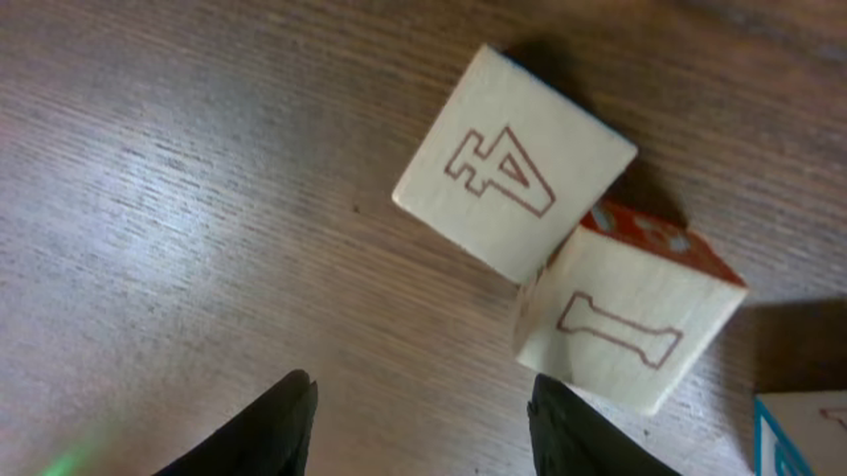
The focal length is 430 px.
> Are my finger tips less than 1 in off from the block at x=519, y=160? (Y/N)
N.
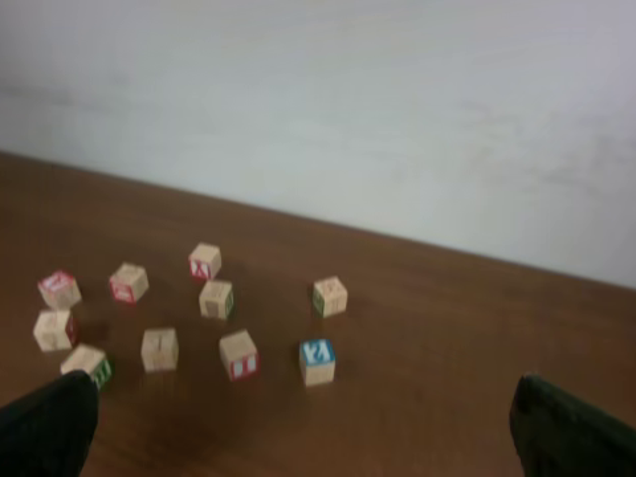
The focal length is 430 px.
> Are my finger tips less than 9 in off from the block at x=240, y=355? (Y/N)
N.
